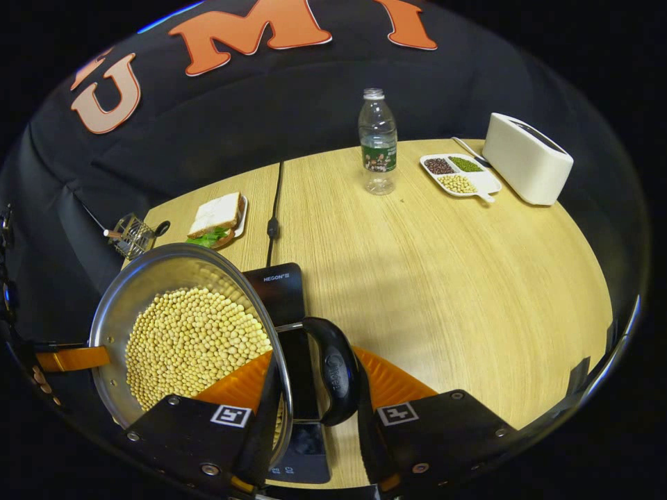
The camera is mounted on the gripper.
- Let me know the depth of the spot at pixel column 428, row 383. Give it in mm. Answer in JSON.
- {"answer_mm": 195}
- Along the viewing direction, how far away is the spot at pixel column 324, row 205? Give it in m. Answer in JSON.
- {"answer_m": 0.400}
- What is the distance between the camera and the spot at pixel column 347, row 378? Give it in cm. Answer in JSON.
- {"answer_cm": 9.4}
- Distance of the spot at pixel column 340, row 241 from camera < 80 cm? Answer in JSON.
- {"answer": true}
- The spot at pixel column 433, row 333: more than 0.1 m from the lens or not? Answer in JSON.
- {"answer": true}
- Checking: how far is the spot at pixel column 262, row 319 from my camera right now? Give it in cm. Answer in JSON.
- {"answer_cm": 12.3}
